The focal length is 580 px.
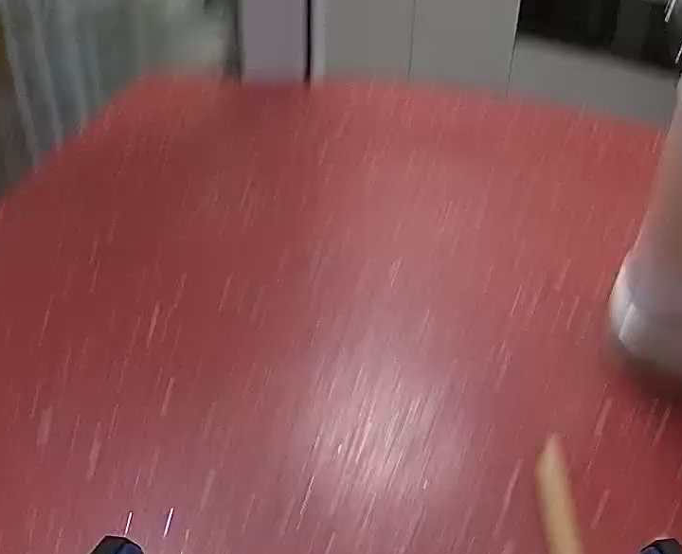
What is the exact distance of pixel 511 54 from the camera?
1.798 metres

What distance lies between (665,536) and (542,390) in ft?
0.272

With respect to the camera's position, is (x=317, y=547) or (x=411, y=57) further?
(x=411, y=57)

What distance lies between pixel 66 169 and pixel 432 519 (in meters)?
0.379

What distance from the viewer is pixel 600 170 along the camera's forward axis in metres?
0.412

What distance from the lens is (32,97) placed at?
2.261ft

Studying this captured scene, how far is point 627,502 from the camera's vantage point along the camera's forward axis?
19.1 cm

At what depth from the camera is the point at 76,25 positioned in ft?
2.043

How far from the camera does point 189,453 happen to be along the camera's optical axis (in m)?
0.215

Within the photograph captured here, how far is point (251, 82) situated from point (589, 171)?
0.326m

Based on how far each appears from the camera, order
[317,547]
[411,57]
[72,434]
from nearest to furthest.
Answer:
[317,547] → [72,434] → [411,57]

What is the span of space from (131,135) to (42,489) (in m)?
0.333

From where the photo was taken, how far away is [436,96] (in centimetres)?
52.0

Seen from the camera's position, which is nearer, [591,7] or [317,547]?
[317,547]

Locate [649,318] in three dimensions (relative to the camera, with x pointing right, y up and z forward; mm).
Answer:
(134, -15, 229)

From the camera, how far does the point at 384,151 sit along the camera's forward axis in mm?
418

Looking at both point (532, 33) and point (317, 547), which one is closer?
point (317, 547)

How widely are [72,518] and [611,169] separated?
42.1 cm

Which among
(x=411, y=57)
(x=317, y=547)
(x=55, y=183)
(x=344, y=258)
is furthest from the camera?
(x=411, y=57)

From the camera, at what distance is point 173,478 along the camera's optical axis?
206 millimetres

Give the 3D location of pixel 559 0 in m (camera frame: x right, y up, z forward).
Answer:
(0.660, 0.907, 1.623)

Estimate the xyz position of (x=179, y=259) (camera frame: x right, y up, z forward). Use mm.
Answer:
(-89, 12, 316)

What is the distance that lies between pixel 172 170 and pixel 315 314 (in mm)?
191
